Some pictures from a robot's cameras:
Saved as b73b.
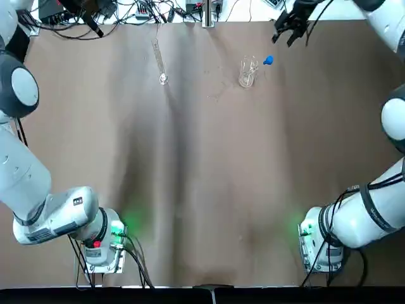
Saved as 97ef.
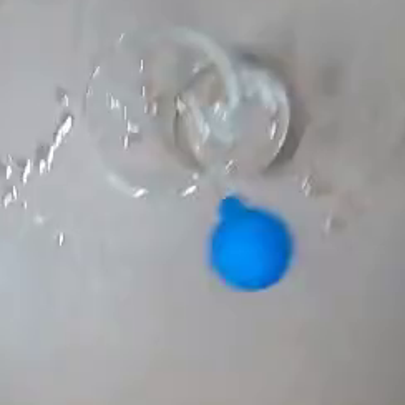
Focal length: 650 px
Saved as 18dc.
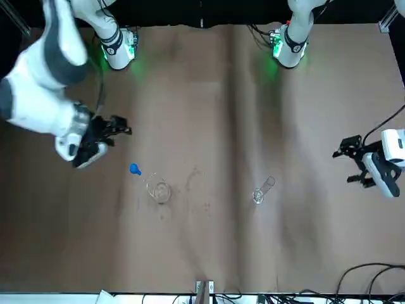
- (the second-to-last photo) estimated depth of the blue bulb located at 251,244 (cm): 24.9
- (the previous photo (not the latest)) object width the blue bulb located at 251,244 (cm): 3.3
